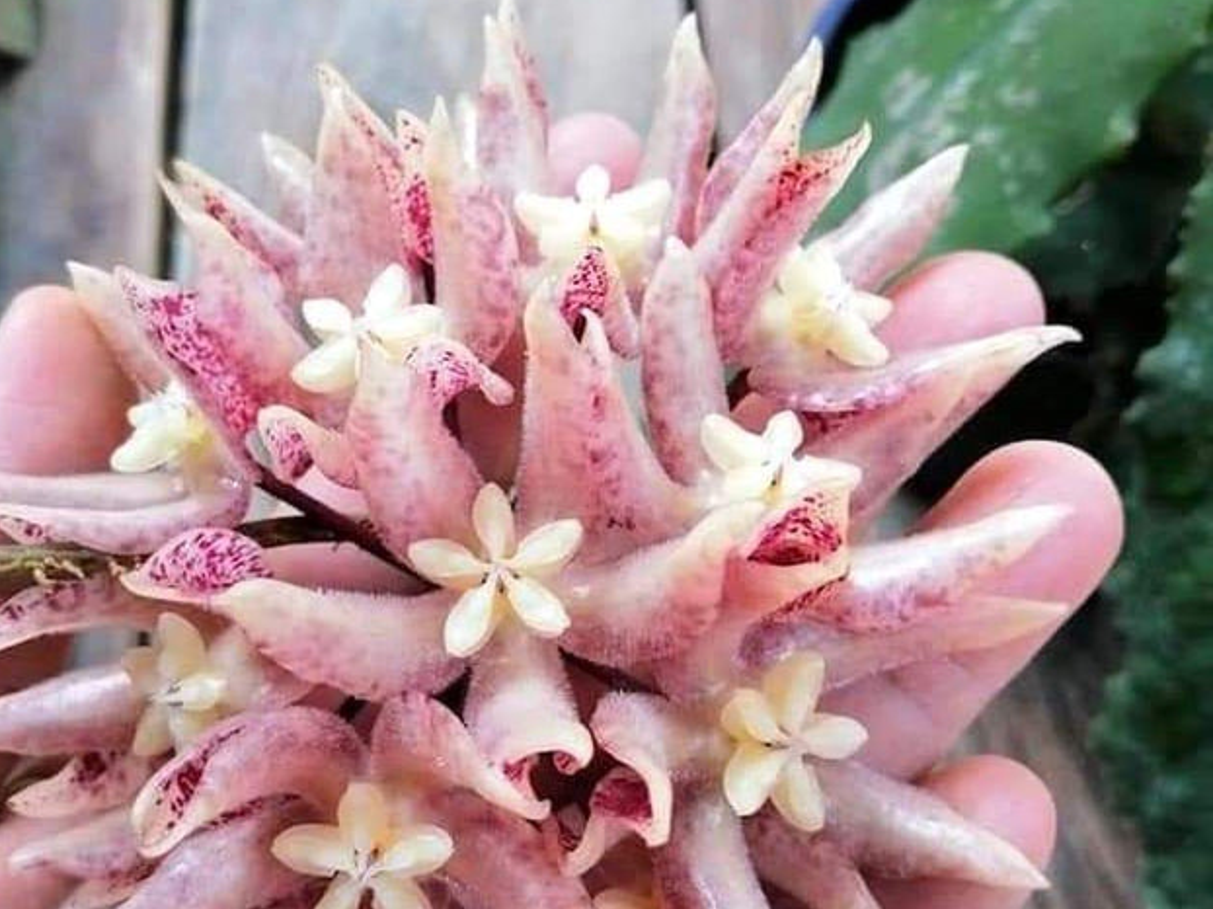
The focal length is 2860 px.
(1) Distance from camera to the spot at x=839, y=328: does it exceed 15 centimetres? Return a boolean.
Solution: true
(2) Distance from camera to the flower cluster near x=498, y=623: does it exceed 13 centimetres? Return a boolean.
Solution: true
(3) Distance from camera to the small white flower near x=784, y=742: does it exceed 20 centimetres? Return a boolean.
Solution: true
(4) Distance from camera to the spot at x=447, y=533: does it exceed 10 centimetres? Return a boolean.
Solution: true
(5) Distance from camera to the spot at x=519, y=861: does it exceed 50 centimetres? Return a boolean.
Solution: false
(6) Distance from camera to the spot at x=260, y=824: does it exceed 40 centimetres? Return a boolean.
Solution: false
